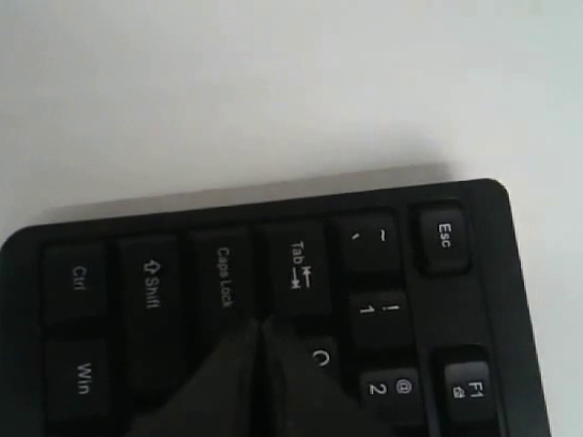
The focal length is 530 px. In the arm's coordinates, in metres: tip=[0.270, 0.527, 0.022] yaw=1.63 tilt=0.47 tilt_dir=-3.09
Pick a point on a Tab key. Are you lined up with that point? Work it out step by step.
Tab key: pixel (297, 269)
Going straight down, the gripper lands at: (256, 366)
Offset right in the picture ~ 0.010 m
Offset up in the picture ~ 0.026 m
Picture right, in the arm's axes = (cos(yaw), sin(yaw)) = (cos(1.63), sin(1.63)) = (-0.059, 0.998)
Picture up, in the arm's axes = (-sin(yaw), cos(yaw)) = (-0.998, -0.059)
Move = offset right * picture right + offset up * picture up = 0.010 * (-0.059, 0.998) + 0.026 * (-0.998, -0.059) = (-0.027, 0.008) m
Target = tip + move = (0.270, 0.527) + (-0.027, 0.008) = (0.243, 0.535) m
Length of the move = sqrt((-0.027)**2 + 0.008**2) = 0.028 m
Lined up (within 0.02 m)? 0.028 >= 0.02, so no
